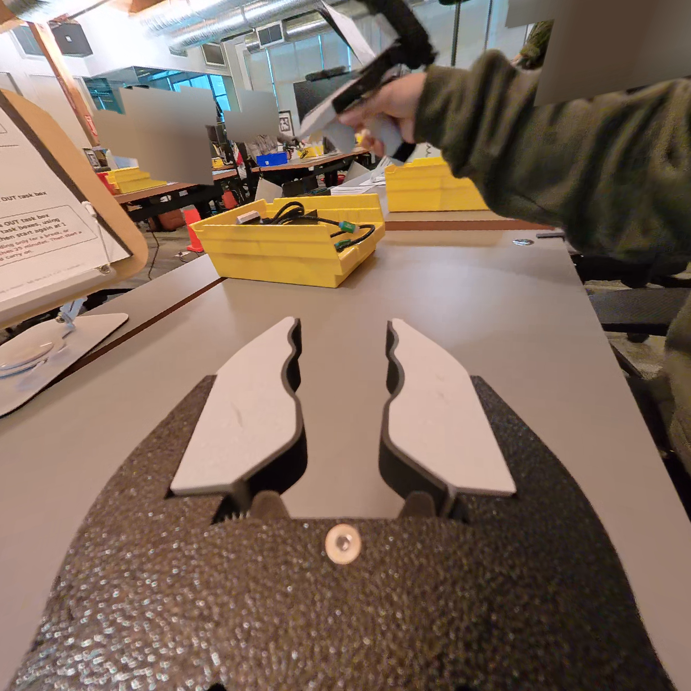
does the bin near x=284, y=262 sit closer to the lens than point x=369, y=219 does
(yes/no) yes
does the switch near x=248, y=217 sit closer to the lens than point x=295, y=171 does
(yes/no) yes
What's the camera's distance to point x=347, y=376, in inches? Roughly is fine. 12 in
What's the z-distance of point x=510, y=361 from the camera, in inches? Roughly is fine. 11 in
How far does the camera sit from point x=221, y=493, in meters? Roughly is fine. 0.06 m
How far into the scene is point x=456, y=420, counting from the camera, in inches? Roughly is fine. 3 in
